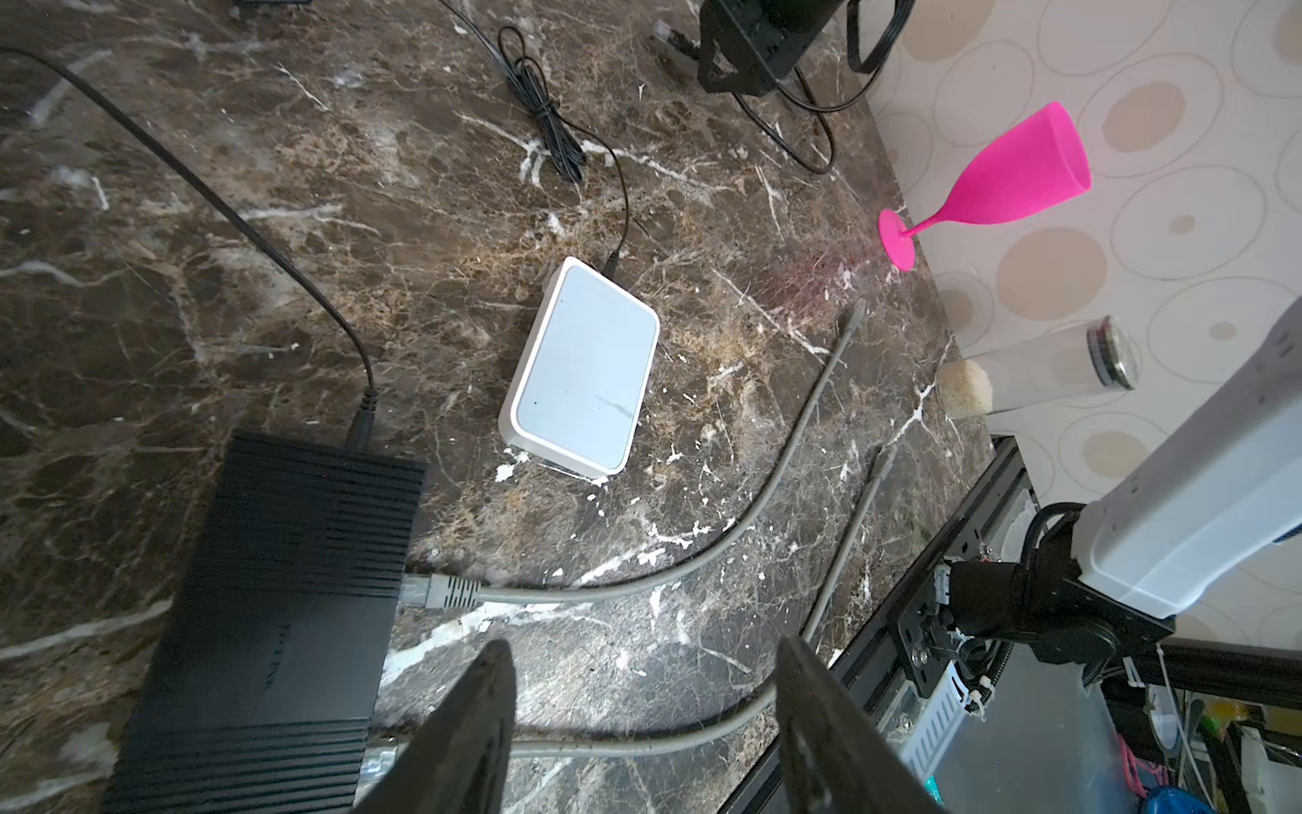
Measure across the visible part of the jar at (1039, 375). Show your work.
Physical span ≈ 6.1 cm
Opposite edges: (1033, 340), (1044, 402)
Span in pixels = √((1044 - 1033)² + (402 - 340)²) = 63 px
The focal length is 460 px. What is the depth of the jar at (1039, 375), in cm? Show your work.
Distance from the camera = focal length × physical span / span in pixels = 460 × 6.1 / 63 = 44.5 cm
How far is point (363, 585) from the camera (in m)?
0.173
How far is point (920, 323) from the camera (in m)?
0.543
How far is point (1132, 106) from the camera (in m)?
0.477
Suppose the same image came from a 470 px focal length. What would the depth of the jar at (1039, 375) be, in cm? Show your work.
Distance from the camera = focal length × physical span / span in pixels = 470 × 6.1 / 63 = 45.5 cm
